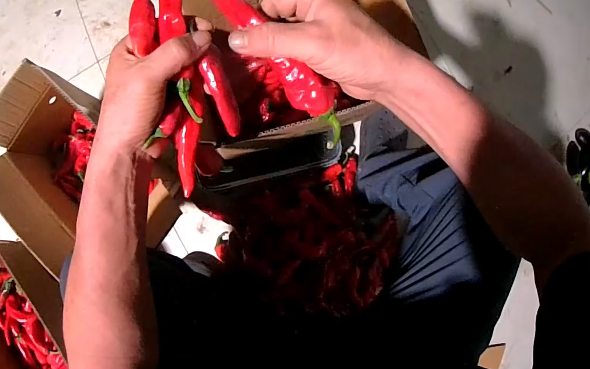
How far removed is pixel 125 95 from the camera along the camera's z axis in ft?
0.767

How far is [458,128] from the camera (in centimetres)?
25.9

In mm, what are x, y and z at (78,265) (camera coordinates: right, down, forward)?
(-184, 74, 262)

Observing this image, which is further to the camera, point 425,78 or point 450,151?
point 450,151

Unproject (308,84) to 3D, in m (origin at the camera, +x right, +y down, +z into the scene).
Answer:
(0.010, -0.073, 0.256)

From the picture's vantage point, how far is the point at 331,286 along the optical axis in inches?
27.88

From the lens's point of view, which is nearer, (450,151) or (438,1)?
(450,151)

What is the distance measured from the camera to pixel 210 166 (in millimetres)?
340

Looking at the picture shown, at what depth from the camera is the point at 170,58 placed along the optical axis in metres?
0.231

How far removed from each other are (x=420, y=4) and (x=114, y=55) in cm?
83.5

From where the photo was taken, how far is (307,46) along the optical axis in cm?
22.7

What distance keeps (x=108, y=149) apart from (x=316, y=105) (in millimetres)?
164

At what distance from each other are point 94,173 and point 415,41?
41.2 centimetres

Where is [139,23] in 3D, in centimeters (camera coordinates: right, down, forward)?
(-11.9, -12.3, 23.7)

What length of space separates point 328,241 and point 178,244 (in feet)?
1.087

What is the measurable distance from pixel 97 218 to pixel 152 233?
9.70 inches

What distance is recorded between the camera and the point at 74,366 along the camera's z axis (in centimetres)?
25.5

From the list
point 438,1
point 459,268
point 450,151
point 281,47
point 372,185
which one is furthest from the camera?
point 438,1

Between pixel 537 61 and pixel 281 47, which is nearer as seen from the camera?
pixel 281 47

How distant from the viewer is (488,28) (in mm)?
845

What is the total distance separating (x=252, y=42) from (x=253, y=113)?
350 millimetres

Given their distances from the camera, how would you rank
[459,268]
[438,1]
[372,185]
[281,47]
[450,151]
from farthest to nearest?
[438,1] > [372,185] > [459,268] > [450,151] > [281,47]

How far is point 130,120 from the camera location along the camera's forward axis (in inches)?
9.53
